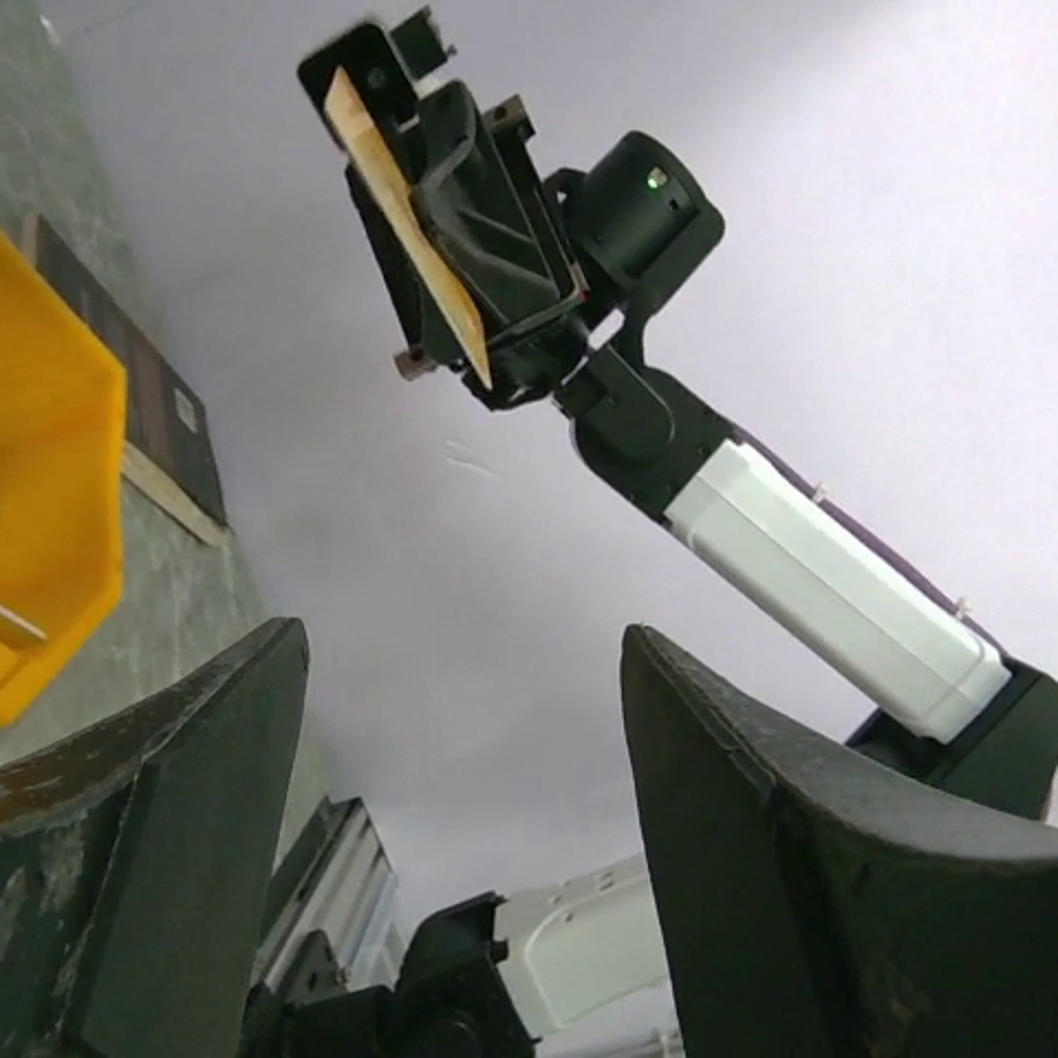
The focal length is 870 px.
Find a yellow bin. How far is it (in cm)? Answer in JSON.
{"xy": [47, 516], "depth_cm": 37.0}
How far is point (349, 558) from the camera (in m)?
0.752
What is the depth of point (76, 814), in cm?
6.9
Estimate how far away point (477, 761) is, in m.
0.765
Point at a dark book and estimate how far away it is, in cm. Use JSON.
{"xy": [170, 461], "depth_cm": 59.3}
